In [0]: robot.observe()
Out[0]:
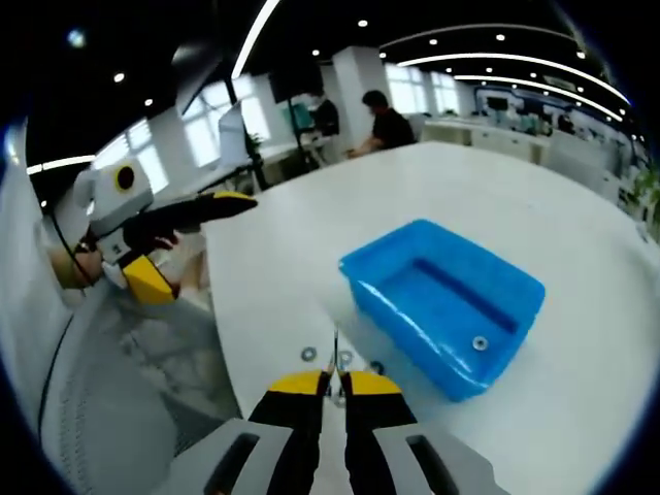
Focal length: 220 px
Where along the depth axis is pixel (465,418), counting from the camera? roughly 11 cm
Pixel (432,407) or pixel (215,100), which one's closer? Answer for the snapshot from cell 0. pixel (432,407)
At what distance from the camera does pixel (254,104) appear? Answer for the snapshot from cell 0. roughly 273 cm
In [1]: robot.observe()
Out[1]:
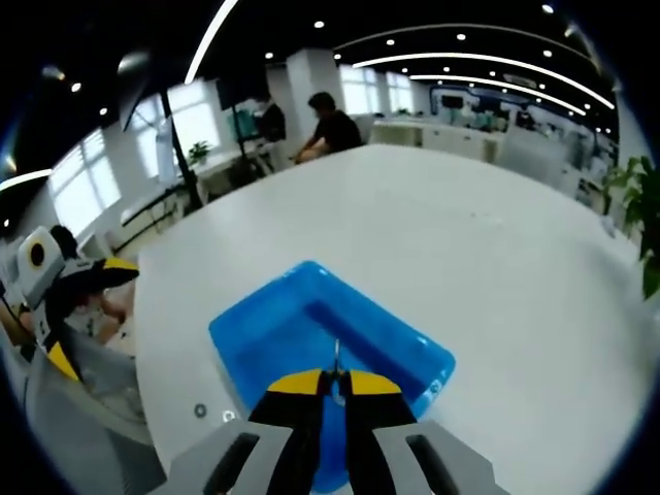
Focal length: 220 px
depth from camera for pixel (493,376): roughly 14 cm
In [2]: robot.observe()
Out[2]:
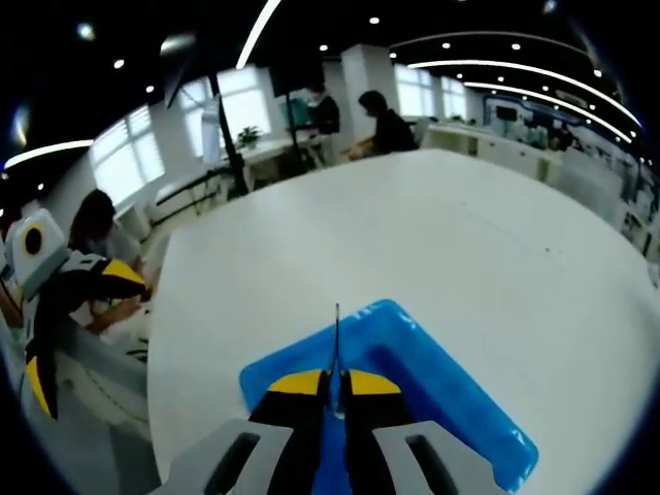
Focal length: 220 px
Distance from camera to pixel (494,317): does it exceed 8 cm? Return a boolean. true
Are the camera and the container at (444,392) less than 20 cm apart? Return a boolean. true
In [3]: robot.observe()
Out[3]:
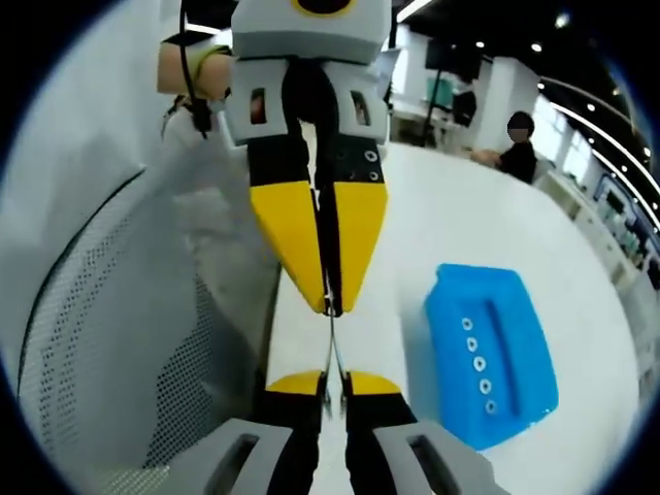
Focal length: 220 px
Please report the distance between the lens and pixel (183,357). roughly 16 cm
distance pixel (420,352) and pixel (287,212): roughly 18 cm
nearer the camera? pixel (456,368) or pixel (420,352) pixel (456,368)
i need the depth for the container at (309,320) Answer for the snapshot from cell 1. roughly 22 cm
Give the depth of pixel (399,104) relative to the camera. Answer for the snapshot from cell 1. roughly 414 cm
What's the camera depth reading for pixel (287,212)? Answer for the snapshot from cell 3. roughly 7 cm
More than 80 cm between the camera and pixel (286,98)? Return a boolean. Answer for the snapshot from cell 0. true
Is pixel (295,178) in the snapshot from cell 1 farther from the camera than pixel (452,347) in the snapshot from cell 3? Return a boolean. true
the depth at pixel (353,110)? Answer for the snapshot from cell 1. roughly 375 cm
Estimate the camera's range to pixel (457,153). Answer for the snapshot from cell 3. roughly 196 cm
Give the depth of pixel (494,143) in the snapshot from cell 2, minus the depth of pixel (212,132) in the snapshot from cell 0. -103 cm
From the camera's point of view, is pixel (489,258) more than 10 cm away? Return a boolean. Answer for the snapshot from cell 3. true
